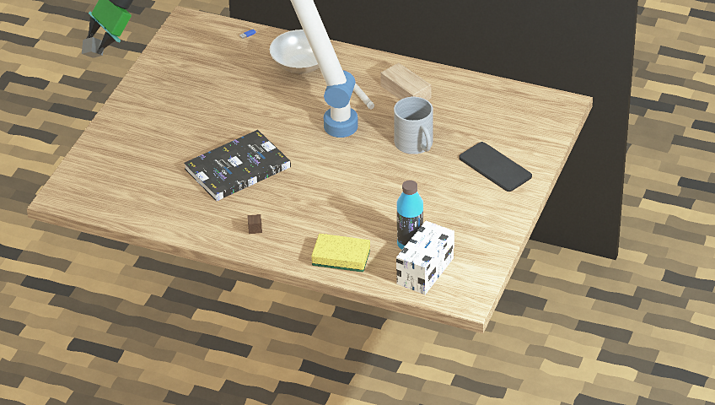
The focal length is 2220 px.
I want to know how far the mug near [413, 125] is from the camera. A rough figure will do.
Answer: 467 centimetres
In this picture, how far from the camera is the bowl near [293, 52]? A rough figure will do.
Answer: 498 centimetres
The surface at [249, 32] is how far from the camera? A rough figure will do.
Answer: 504 centimetres
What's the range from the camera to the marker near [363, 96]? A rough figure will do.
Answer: 485 centimetres
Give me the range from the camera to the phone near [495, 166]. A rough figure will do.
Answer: 467 centimetres
